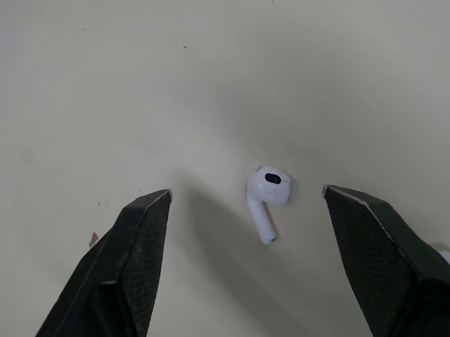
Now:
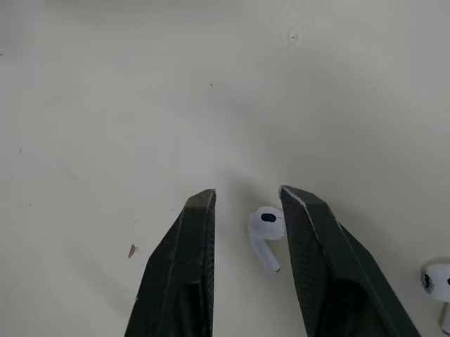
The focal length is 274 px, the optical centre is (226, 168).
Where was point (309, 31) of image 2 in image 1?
out of view
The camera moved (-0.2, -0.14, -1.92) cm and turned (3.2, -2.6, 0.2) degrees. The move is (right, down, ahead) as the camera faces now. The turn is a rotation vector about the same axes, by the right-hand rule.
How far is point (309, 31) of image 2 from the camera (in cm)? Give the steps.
Same point in image 1: out of view, so can't triangulate
Depth ≈ 13.8 cm
